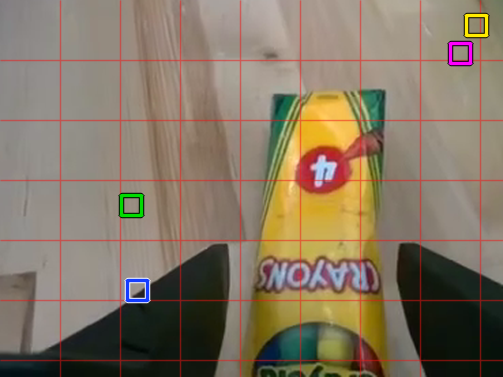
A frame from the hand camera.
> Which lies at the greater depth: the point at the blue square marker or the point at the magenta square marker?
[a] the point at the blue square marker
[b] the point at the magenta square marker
[b]
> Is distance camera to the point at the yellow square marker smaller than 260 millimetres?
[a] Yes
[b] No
[a]
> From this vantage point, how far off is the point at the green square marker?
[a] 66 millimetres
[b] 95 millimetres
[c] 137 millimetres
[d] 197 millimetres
[c]
